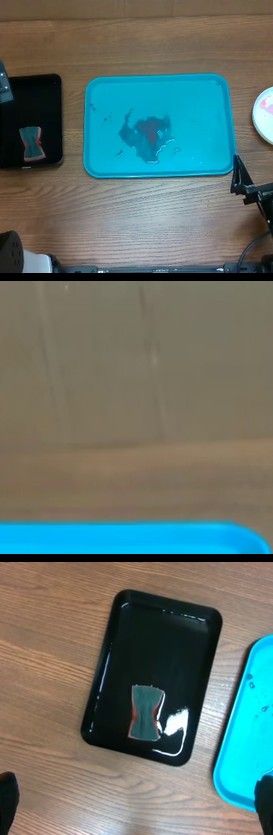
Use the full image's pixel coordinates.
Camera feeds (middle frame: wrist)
Question: Would you say the tray near (254,547) or the spot at (118,519) is farther from the camera? Reply in plain English.
Answer: That would be the spot at (118,519).

Question: Quick one: depth of the spot at (266,395)? Reply in plain English.
Answer: Approximately 62.2 cm.

Question: Which object has the greater depth, the spot at (263,371) or the spot at (70,418)? Reply in plain English.
Answer: The spot at (70,418) is further.

Question: I want to know how far the spot at (195,378) is from the camera. Reply in plain English.
Answer: Somewhere near 63.9 cm.

Question: Where along the depth axis is the spot at (64,327), counting from the camera? Reply in plain English.
Answer: Estimated at 66.0 cm.

